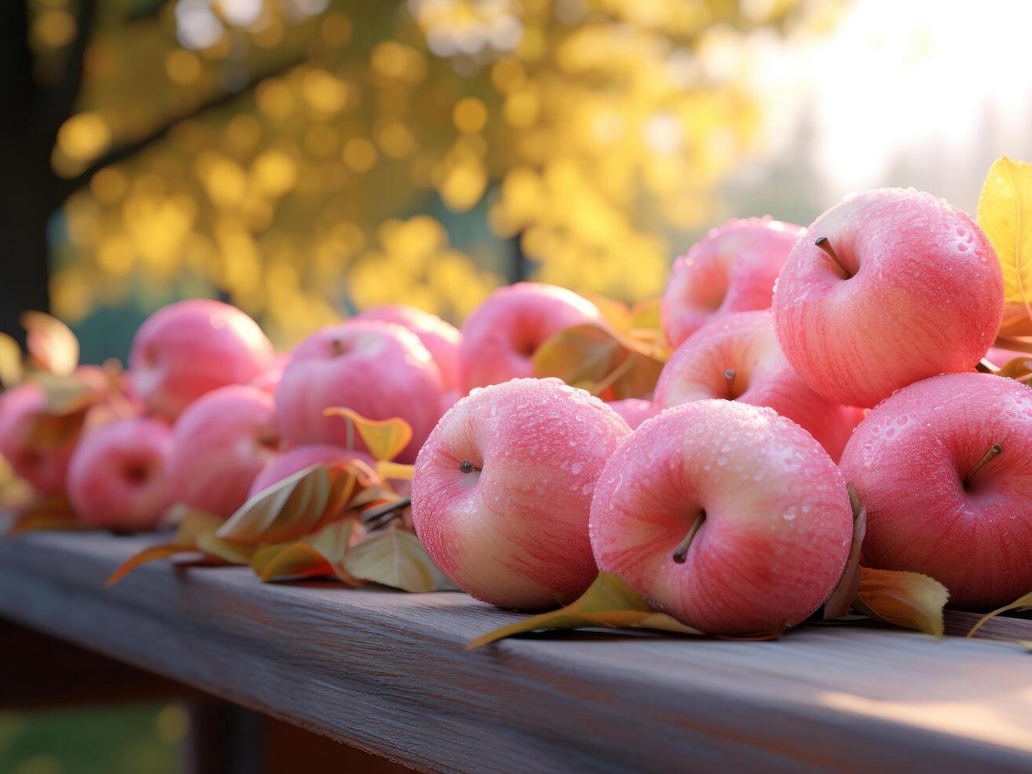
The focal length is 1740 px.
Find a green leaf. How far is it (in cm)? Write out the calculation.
Location: (593, 612)
Edges: (470, 643), (695, 629)
Apparent size = sqrt((695 - 470)^2 + (643 - 629)^2) = 225 px
Actual size ≈ 7.0 cm
Depth = focal length * actual size / apparent size = 1740 * 7.0 / 225 = 54.1 cm
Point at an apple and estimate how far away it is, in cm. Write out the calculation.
Location: (724, 516)
Edges: (598, 479), (846, 553)
Apparent size = sqrt((846 - 598)^2 + (553 - 479)^2) = 259 px
Actual size ≈ 8.0 cm
Depth = focal length * actual size / apparent size = 1740 * 8.0 / 259 = 53.7 cm
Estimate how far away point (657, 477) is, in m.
0.538
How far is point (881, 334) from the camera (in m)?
0.590
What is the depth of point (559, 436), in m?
0.589
